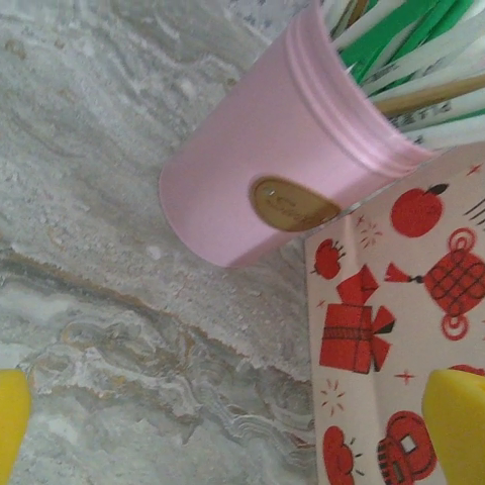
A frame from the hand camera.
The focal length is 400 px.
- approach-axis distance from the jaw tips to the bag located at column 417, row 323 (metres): 0.13
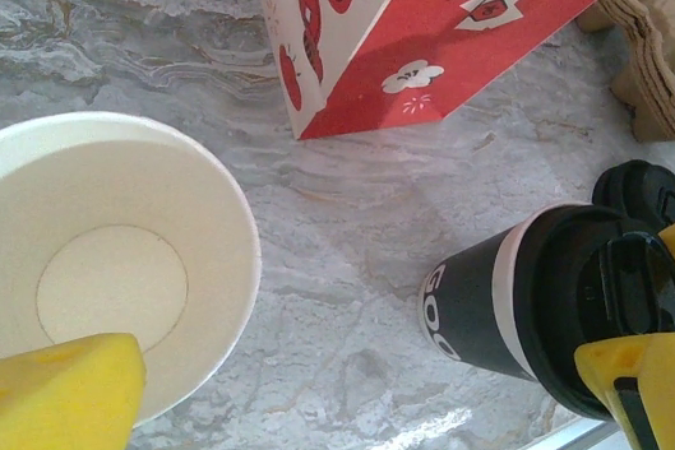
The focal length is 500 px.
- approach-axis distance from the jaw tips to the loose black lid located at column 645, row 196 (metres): 0.25
